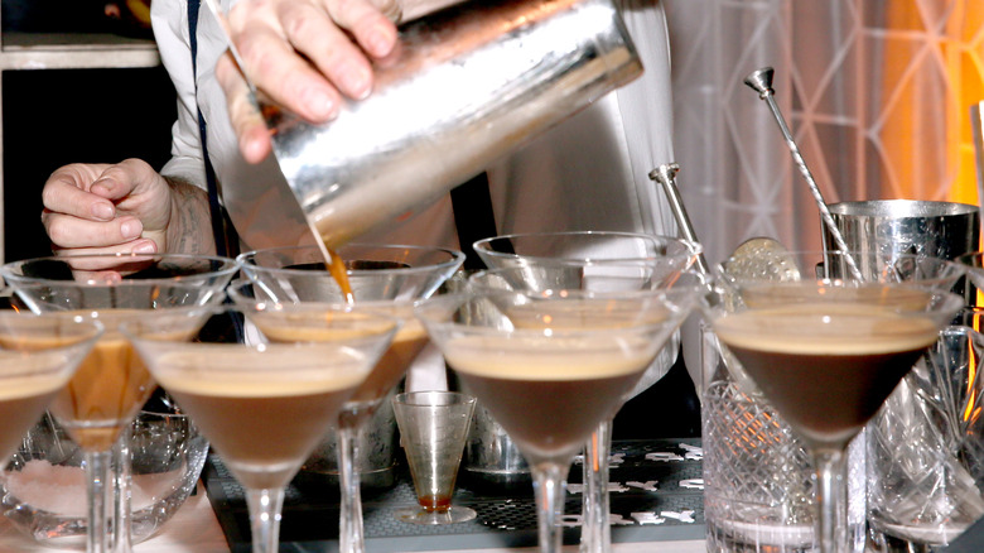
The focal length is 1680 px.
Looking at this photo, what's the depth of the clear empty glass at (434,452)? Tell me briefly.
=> Estimated at 126.0 cm.
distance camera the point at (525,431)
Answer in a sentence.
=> The point at (525,431) sits about 110.1 cm away.
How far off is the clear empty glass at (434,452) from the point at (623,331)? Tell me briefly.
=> Best guess: 25.8 cm.
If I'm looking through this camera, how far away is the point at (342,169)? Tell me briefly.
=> Depth: 113.3 cm.
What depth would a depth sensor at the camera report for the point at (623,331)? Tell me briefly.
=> Roughly 105.7 cm from the viewpoint.
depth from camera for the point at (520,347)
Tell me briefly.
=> Close to 105.5 cm.
